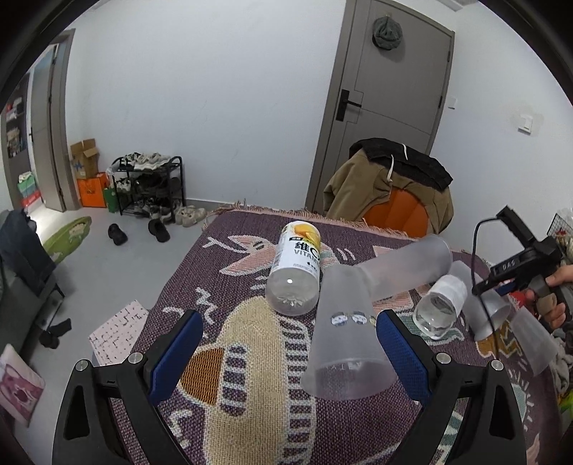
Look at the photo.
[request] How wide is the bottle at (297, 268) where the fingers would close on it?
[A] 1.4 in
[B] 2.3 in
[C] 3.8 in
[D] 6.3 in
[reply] [B] 2.3 in
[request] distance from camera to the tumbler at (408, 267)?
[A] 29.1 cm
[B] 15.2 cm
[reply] [A] 29.1 cm
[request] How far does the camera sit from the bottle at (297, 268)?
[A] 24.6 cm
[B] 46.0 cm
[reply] [A] 24.6 cm
